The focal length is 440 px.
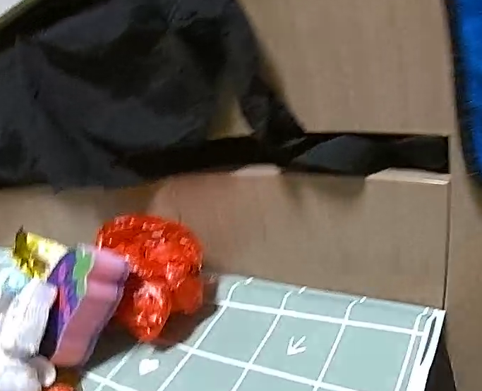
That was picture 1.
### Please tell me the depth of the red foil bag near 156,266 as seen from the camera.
Approx. 30.3 centimeters

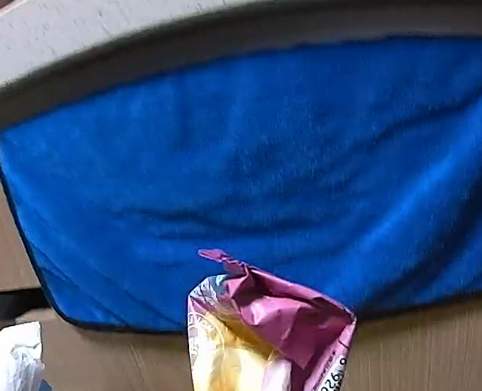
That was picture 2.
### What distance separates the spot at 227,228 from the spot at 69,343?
Approx. 18.6 centimeters

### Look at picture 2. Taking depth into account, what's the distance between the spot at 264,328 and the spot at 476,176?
Approx. 18.2 centimeters

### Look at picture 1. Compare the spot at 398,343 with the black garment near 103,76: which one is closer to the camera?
The spot at 398,343

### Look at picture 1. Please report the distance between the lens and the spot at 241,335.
Approx. 29.2 centimeters

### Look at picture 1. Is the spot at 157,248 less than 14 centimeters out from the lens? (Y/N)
N

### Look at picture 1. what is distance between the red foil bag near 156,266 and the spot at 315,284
Approx. 12.2 centimeters

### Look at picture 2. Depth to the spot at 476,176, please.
Approx. 21.6 centimeters

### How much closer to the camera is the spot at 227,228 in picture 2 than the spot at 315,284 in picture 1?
6.6 centimeters

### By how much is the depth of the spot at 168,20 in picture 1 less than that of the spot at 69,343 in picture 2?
7.1 centimeters

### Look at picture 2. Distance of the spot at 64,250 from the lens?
Approx. 28.7 centimeters

